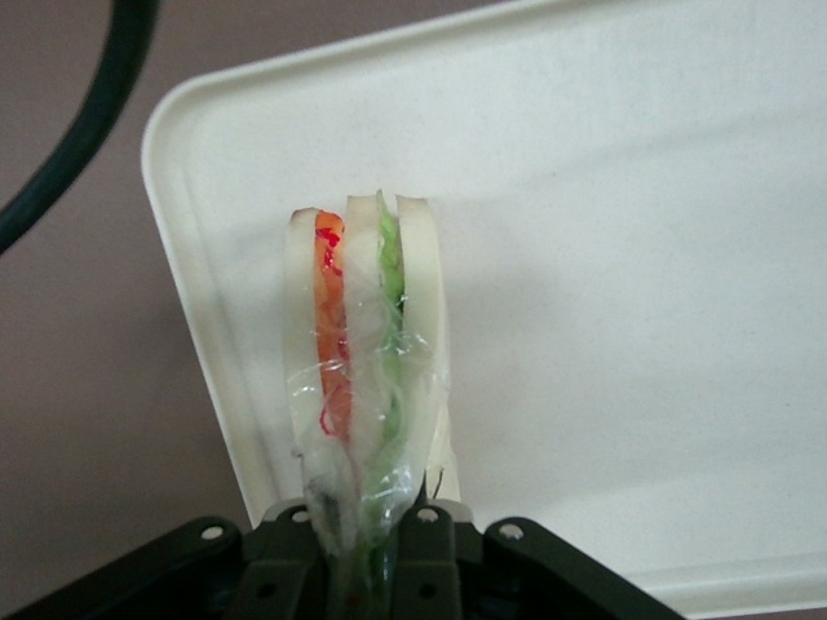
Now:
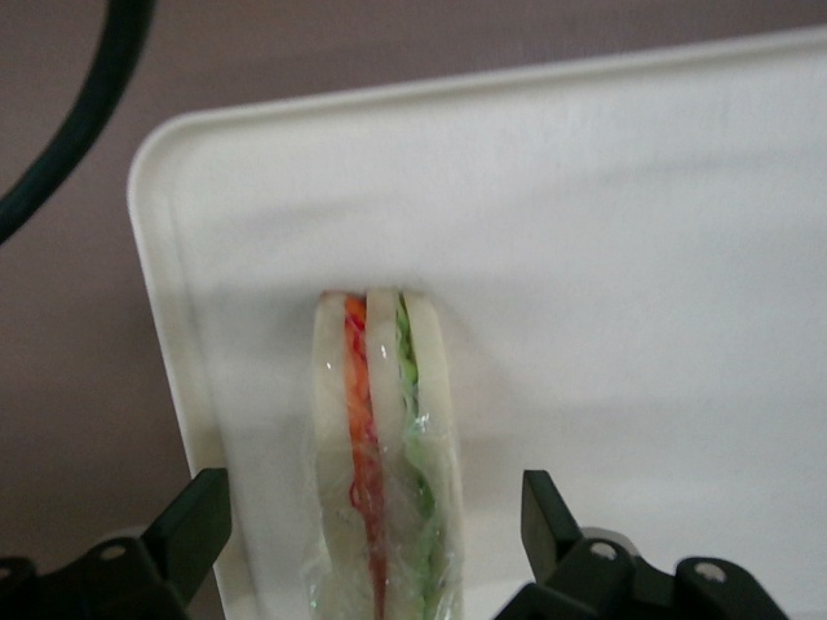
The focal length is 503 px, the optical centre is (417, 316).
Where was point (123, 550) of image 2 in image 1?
on the gripper
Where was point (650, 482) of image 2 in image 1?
[697, 420]
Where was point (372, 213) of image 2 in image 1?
[390, 165]
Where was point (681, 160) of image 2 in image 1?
[708, 77]
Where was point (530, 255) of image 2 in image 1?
[556, 193]
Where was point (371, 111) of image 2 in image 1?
[381, 58]
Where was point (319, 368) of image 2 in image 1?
moved
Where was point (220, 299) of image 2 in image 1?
[243, 267]
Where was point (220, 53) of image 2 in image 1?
[222, 13]
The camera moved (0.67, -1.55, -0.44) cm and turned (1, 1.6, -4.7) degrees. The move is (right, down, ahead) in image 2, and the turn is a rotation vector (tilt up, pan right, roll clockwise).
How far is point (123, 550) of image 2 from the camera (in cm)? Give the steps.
Match in image 1: it moves with the camera, so can't triangulate
Depth ≈ 10.5 cm
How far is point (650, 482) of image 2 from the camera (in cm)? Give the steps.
Match in image 1: (697, 420)
Lens distortion: small
With the camera's turn undone = (697, 420) rotated by (-1, -1.6, 4.7) degrees = (670, 449)
Disparity in y = 449 - 482 = -33 px
Pixels from centre = 449 - 316 = 133 px
Depth = (focal length × move down - pixels from centre × move ahead) / disparity = (503 × (-1.55) - 133 × (-0.44)) / (-33) = (-779.65 - (-58.52)) / (-33) = -721.13 / (-33) = 21.9 cm
